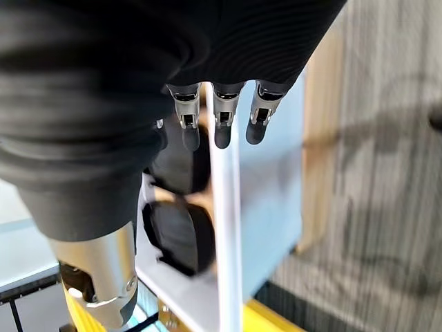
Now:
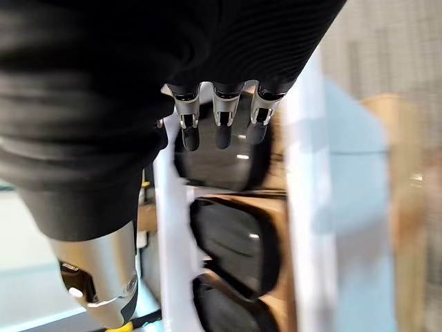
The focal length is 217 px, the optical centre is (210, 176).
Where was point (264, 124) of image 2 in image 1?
on the gripper
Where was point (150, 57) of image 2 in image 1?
on the gripper
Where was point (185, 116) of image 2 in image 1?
on the gripper
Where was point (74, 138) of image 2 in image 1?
on the gripper
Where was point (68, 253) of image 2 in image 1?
on the gripper
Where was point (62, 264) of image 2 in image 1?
on the gripper
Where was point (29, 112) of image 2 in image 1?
on the gripper
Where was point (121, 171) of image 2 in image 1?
on the gripper
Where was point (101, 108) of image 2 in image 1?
on the gripper
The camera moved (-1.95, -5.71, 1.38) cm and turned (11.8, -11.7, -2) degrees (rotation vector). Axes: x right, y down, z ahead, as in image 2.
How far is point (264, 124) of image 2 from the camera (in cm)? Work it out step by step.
In image 1: it moves with the camera, so can't triangulate
Estimated depth ≈ 15.6 cm
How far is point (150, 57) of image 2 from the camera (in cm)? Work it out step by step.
In image 1: it moves with the camera, so can't triangulate
Estimated depth ≈ 4.8 cm
